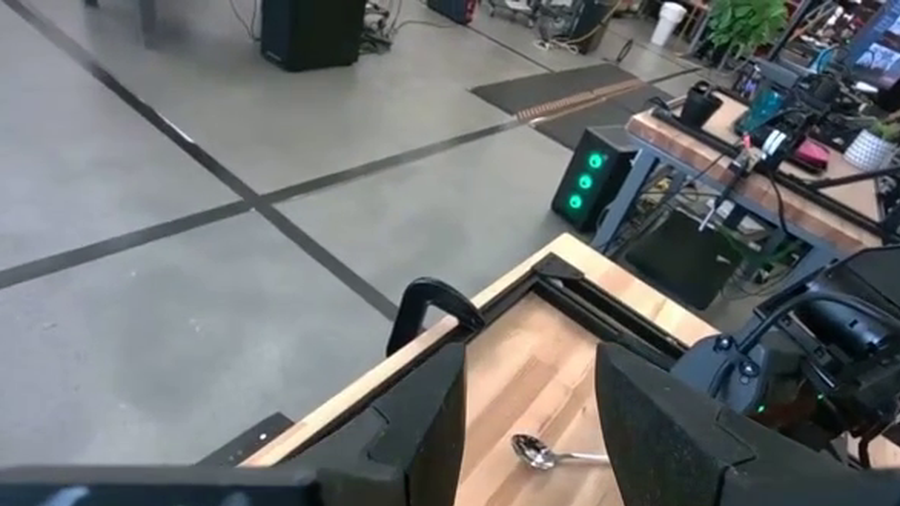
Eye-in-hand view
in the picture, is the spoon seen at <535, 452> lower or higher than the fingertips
lower
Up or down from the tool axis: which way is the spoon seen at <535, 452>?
down
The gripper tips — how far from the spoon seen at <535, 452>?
40.9cm
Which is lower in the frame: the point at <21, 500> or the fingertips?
the point at <21, 500>
